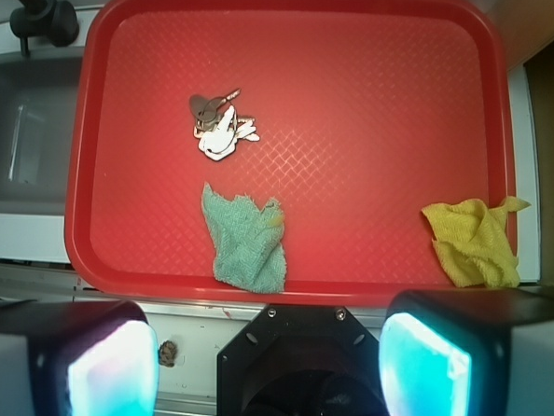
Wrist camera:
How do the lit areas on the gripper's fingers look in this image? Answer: Very bright and overexposed
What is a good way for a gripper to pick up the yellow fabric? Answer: Pinch a raised fold and lift
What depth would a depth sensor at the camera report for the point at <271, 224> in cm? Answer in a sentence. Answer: From where the picture was taken, the point at <271, 224> is about 26.5 cm away.
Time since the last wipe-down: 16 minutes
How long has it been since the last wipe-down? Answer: 16 minutes
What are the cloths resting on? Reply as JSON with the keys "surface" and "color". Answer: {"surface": "tray", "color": "red"}
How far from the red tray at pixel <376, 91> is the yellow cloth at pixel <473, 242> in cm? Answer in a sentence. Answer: The distance separating the yellow cloth at pixel <473, 242> and the red tray at pixel <376, 91> is roughly 16.2 cm.
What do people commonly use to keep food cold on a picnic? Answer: A cooler with ice packs
